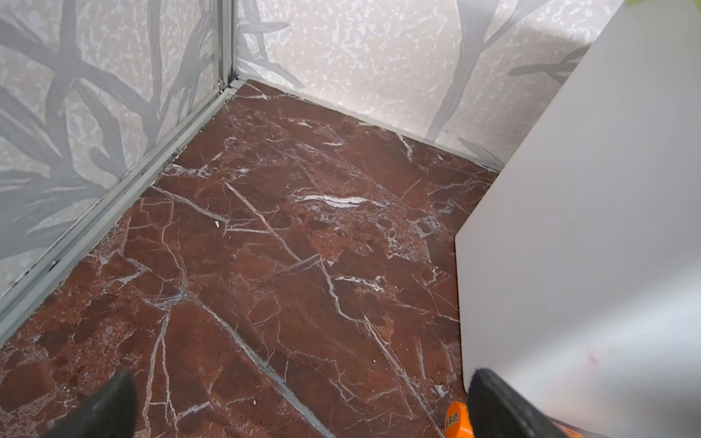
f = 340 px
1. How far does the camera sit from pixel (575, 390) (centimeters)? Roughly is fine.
28 cm
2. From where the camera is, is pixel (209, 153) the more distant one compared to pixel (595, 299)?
yes
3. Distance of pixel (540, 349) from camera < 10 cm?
no
